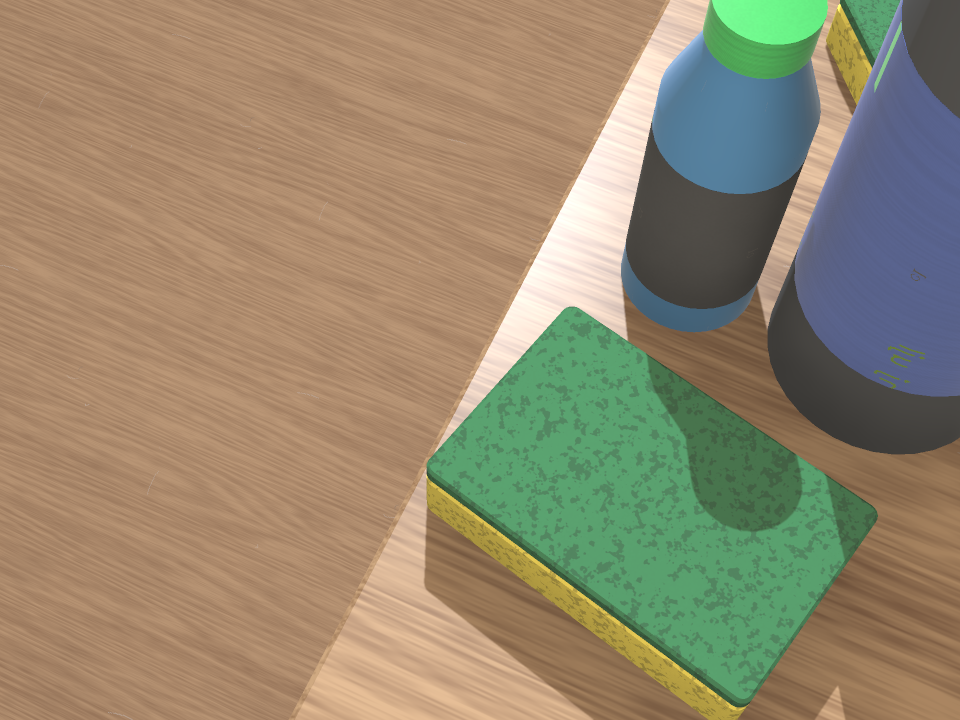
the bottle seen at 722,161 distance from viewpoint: 37.8 centimetres
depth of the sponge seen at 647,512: 39.3 centimetres
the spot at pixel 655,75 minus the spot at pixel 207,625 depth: -83.7 centimetres
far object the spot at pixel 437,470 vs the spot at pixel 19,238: The spot at pixel 19,238
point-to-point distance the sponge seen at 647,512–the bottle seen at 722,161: 10.1 centimetres
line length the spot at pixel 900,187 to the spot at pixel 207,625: 111.4 centimetres
